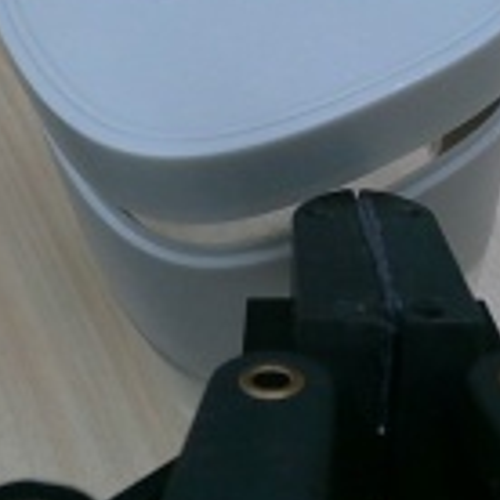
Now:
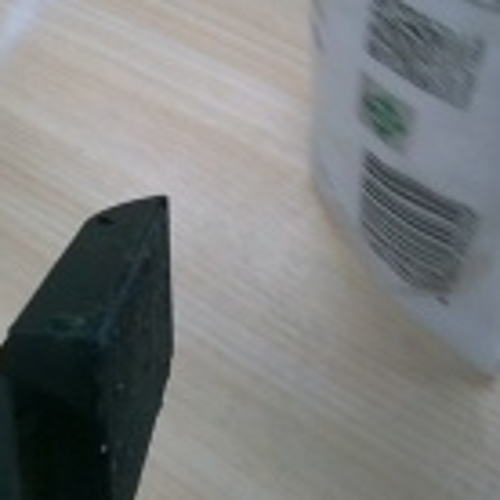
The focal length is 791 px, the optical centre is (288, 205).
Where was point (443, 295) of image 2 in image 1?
out of view
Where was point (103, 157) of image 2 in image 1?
out of view
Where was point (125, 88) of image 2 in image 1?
out of view
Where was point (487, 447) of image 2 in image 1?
out of view
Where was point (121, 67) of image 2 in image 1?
out of view
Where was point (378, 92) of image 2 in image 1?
out of view
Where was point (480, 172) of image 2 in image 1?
out of view
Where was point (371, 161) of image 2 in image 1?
out of view
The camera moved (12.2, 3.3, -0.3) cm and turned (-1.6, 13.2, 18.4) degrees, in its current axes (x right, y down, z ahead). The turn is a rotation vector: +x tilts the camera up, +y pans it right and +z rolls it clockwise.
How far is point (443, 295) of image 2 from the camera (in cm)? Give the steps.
In image 1: out of view, so can't triangulate
Depth by eye ≈ 16.7 cm
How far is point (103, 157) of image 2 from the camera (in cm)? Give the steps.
In image 1: out of view, so can't triangulate
Depth by eye ≈ 21.4 cm
